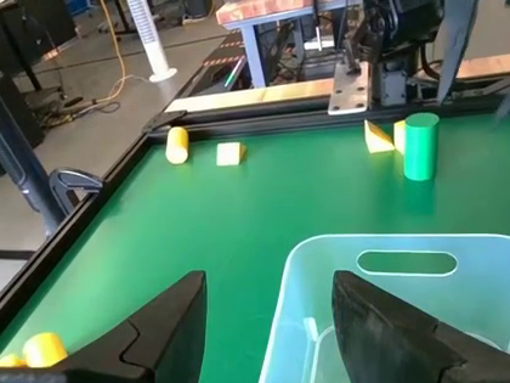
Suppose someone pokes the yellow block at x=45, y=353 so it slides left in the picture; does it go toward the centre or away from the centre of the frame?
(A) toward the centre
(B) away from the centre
(B) away from the centre
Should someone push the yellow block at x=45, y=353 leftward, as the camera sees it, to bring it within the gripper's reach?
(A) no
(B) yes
(A) no
